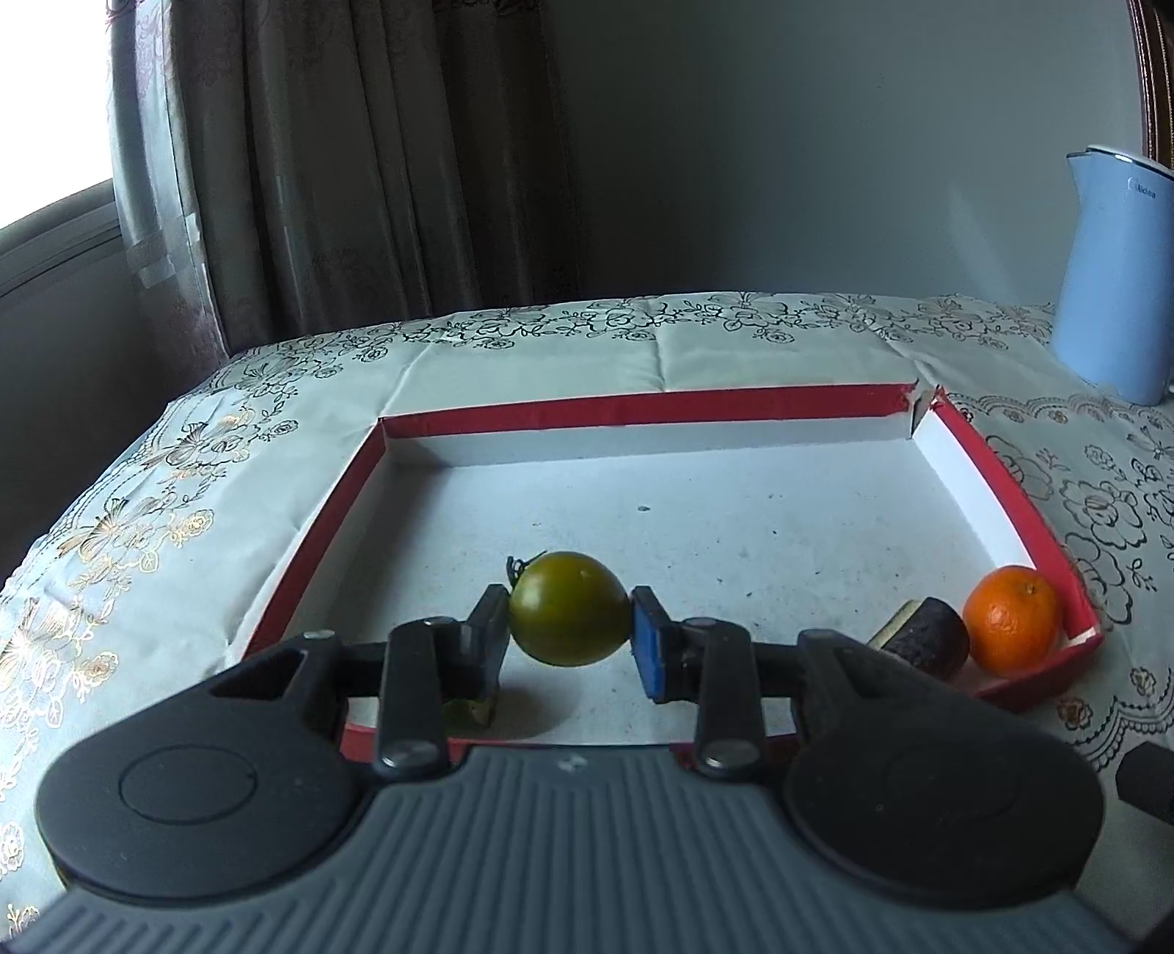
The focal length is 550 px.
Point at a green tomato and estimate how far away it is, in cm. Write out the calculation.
Location: (569, 618)
Opposite edges: (567, 551), (572, 667)
Apparent span = √((572 - 567)² + (667 - 551)²) = 116 px
Real span ≈ 3.0 cm
Distance = focal length × real span / apparent span = 550 × 3.0 / 116 = 14.2 cm
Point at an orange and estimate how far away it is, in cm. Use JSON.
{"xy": [1013, 618], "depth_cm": 13.9}
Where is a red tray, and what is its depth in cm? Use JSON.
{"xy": [316, 544], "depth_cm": 21.5}
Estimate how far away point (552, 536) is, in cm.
24.8
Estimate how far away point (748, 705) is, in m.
0.071
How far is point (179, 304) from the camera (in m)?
0.548
